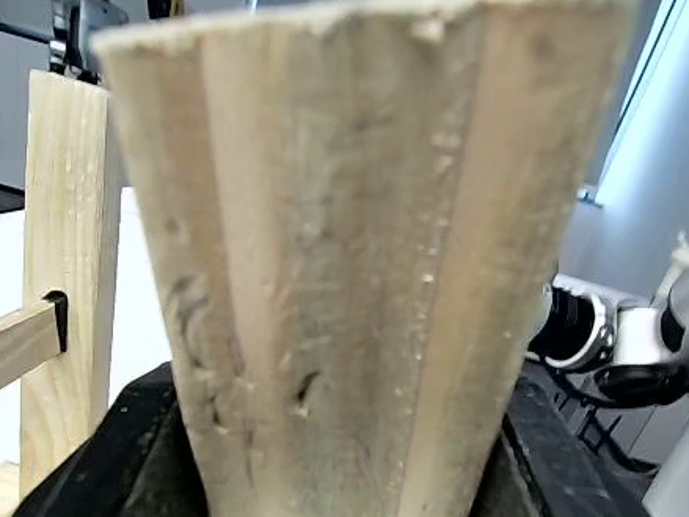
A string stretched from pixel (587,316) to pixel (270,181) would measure 17 inches.
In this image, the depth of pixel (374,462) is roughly 2 inches.
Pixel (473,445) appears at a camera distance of 2 inches.
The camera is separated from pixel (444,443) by 2 inches.
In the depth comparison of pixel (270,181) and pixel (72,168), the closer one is pixel (270,181).
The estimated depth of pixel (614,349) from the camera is 16 inches.
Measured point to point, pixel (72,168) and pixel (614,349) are 17 inches apart.
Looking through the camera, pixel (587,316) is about 16 inches away.
